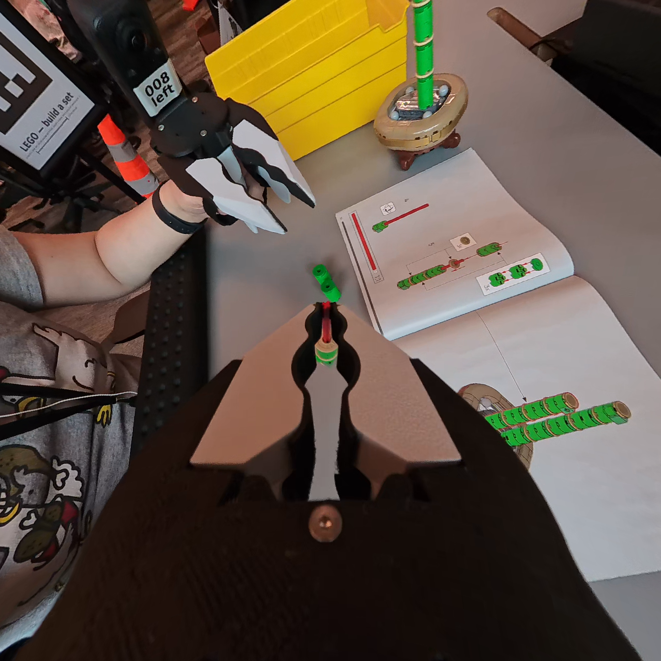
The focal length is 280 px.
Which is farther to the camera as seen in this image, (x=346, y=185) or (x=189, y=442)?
(x=346, y=185)

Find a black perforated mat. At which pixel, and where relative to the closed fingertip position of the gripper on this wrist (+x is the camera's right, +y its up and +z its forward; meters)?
(171, 322), offset (-0.208, -0.002, 0.213)

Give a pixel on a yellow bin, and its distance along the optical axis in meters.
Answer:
(314, 71), 0.337 meters

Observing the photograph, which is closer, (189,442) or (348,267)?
(189,442)

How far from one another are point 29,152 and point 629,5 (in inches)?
38.64

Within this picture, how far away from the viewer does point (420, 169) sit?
34.4cm

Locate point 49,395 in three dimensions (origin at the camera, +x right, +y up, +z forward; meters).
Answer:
(-0.317, -0.073, 0.312)

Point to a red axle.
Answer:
(326, 322)

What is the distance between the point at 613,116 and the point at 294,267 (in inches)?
15.03

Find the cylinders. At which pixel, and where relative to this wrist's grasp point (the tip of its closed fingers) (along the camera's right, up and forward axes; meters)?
[326,282], offset (-0.003, 0.039, 0.150)

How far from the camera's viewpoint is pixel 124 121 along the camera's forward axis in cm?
279.4

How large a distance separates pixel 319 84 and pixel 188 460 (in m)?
0.446

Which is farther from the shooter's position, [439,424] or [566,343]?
[566,343]

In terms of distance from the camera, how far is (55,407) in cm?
31.8

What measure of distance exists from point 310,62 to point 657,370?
626mm

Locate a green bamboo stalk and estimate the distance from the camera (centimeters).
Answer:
[422, 107], 30.3 centimeters

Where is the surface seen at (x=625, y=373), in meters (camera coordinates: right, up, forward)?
(0.216, -0.031, 0.203)

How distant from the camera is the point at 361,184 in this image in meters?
0.370

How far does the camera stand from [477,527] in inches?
1.96

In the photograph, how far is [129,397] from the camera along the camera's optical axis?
1.255ft

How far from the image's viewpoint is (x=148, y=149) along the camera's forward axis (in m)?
2.360

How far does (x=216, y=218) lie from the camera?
0.865 ft
